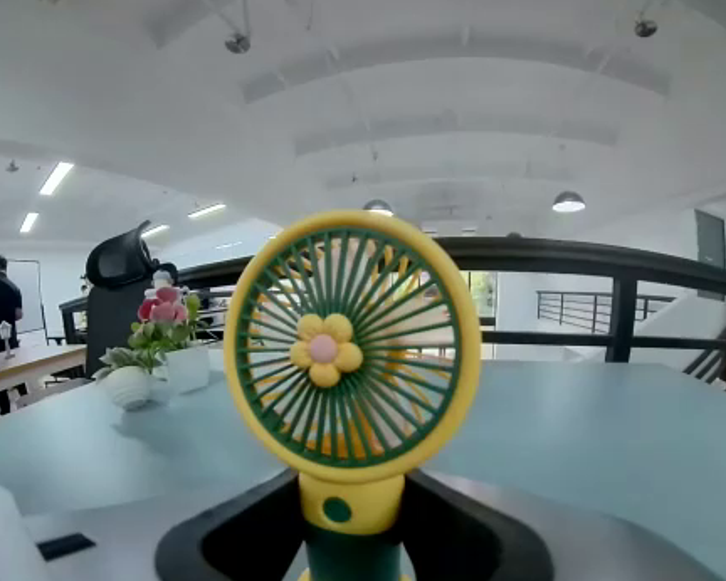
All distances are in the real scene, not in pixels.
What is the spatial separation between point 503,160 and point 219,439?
5601 mm

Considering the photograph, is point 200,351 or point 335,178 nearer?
point 200,351

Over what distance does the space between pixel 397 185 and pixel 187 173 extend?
13.251 ft

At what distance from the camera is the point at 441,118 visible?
366.0cm

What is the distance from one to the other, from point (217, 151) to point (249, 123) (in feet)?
2.954

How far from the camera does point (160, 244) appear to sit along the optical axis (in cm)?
567.8

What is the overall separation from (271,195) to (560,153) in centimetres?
507.9

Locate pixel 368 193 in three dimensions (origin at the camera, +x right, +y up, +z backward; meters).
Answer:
(0.136, 2.208, -5.779)

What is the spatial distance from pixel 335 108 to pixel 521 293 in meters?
5.942

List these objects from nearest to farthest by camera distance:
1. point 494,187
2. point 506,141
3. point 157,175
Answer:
point 157,175 < point 506,141 < point 494,187

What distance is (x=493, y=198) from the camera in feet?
18.086

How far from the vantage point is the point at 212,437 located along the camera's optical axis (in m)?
0.207

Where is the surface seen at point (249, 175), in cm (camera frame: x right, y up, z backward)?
(-168.0, 179.3, -361.8)

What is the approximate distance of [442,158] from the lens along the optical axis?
4.535 metres

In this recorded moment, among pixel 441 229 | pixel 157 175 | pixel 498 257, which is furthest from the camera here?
pixel 441 229

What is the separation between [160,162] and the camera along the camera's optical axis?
2.185 m

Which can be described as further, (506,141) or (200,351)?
(506,141)

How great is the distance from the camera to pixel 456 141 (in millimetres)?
4041

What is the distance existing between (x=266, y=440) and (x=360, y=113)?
4.437m

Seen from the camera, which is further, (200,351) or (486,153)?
(486,153)

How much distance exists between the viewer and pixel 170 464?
6.14 inches

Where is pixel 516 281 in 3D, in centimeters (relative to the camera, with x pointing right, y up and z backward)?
(406.5, 36.4, -626.0)

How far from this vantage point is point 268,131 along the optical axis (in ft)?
12.309
